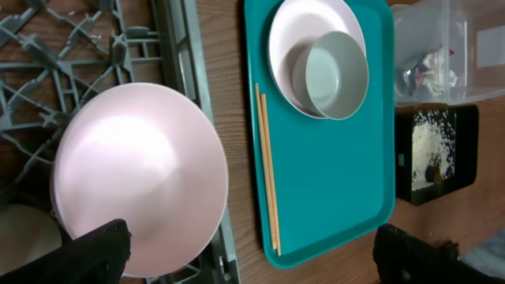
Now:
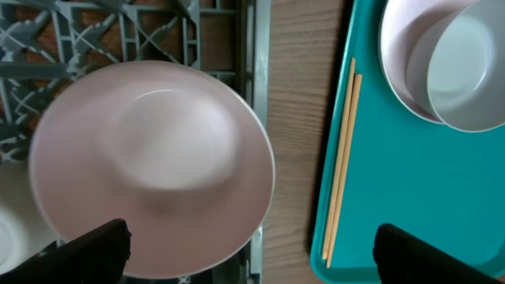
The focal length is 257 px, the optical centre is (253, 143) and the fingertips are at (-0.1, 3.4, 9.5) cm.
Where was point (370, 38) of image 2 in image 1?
[263, 68]
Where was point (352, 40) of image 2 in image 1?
[252, 70]
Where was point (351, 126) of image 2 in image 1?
[267, 133]
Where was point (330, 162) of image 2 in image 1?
[259, 165]
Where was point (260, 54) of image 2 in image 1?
[201, 83]
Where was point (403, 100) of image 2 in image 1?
[297, 107]
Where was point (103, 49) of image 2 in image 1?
[40, 103]
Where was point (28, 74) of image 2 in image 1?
out of view
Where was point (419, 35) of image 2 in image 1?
[293, 62]
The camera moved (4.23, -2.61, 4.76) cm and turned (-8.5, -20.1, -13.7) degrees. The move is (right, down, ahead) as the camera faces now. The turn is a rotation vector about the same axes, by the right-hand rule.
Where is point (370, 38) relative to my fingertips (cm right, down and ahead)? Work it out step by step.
In image 1: (263, 68)
Lens distortion: small
Without the rotation = (263, 68) rotated by (8.5, 20.1, 13.7) degrees = (388, 32)
Shift in x = 388 - 370 = 18 px
Pixels from centre = 388 - 253 = 135 px
Depth = (focal length × move right - pixels from centre × move ahead) / shift = (257 × 4.23 - 135 × 4.76) / 18 = (1087.11 - 642.6) / 18 = 444.51 / 18 = 24.7 cm
Right of the camera = (x - centre x) × depth / focal length = (370 - 253) × 24.7 / 257 = 11.2 cm
Down from the camera = (y - centre y) × depth / focal length = (38 - 143) × 24.7 / 257 = -10.1 cm
From the fingertips = (right, down, depth) - fingertips = (11.2, -10.1, 24.7) - (-0.1, 3.4, 9.5) = (11.3, -13.5, 15.2) cm
Is that point where the fingertips would close? no
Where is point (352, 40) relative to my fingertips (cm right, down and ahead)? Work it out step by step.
In image 1: (252, 70)
Lens distortion: small
Without the rotation = (252, 70) rotated by (8.5, 20.1, 13.7) degrees = (373, 33)
Shift in x = 373 - 352 = 21 px
Pixels from centre = 373 - 253 = 120 px
Depth = (focal length × move right - pixels from centre × move ahead) / shift = (257 × 4.23 - 120 × 4.76) / 21 = (1087.11 - 571.2) / 21 = 515.91 / 21 = 24.6 cm
Right of the camera = (x - centre x) × depth / focal length = (352 - 253) × 24.6 / 257 = 9.5 cm
Down from the camera = (y - centre y) × depth / focal length = (40 - 143) × 24.6 / 257 = -9.9 cm
From the fingertips = (right, down, depth) - fingertips = (9.5, -9.9, 24.6) - (-0.1, 3.4, 9.5) = (9.6, -13.3, 15.1) cm
Is that point where the fingertips would close? no
